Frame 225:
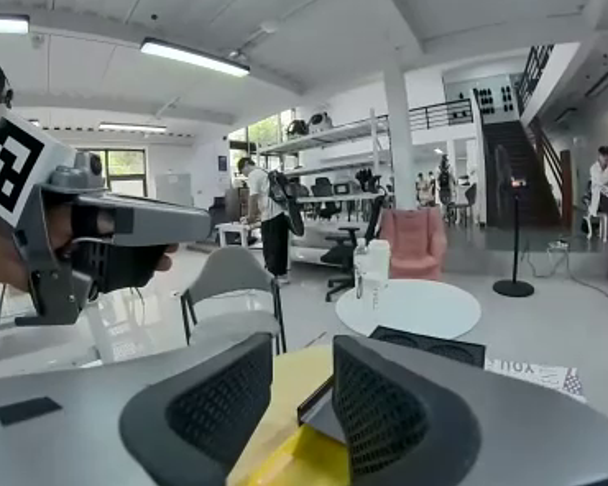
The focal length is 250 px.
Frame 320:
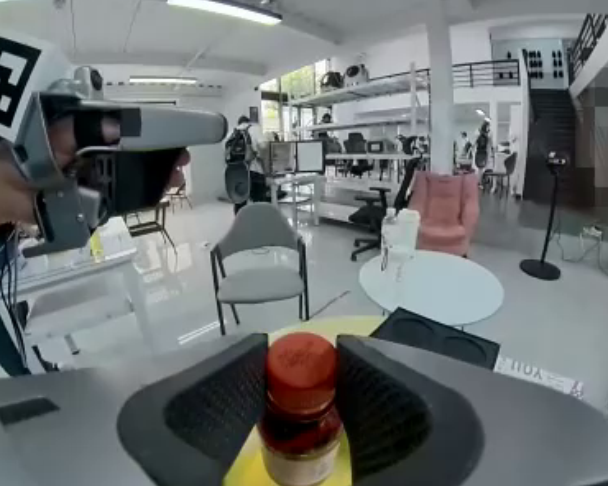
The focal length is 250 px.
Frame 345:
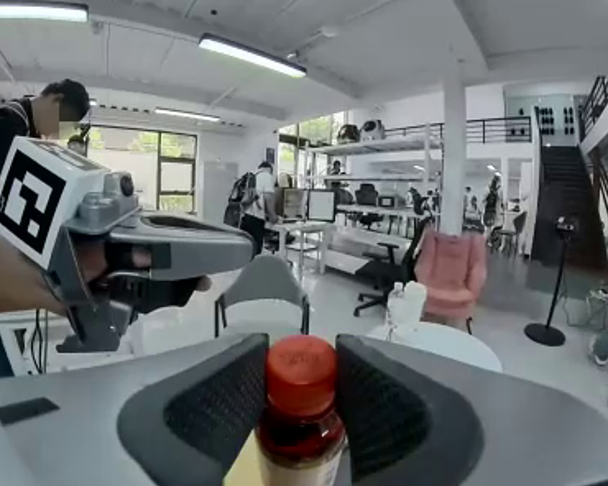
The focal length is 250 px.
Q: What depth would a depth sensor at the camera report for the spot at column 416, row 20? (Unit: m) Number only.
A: 1.65
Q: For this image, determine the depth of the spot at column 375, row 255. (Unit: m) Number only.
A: 2.21
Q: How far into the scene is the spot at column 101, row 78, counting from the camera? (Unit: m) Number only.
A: 2.66
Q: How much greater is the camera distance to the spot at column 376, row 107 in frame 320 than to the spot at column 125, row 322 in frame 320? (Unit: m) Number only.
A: 5.10
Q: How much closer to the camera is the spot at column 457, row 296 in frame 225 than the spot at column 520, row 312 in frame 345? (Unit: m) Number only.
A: 1.42
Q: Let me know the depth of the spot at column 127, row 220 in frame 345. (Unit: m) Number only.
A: 0.16
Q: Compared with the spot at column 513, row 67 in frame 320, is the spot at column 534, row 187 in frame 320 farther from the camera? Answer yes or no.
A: no
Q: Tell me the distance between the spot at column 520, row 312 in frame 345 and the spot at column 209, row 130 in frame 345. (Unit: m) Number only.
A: 6.45
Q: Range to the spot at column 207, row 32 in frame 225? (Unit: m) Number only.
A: 1.96
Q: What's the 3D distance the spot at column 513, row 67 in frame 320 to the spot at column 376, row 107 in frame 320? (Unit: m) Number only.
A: 4.33
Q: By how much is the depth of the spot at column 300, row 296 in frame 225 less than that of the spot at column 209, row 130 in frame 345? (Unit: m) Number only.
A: 2.61
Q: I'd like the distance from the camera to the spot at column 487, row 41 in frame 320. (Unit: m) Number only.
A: 4.85
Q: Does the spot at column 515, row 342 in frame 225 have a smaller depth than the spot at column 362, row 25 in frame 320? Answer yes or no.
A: yes
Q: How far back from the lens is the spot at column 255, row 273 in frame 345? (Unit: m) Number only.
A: 1.48
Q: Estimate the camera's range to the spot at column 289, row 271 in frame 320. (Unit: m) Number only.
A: 1.42
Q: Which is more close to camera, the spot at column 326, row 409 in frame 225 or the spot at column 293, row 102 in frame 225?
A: spot at column 326, row 409 in frame 225
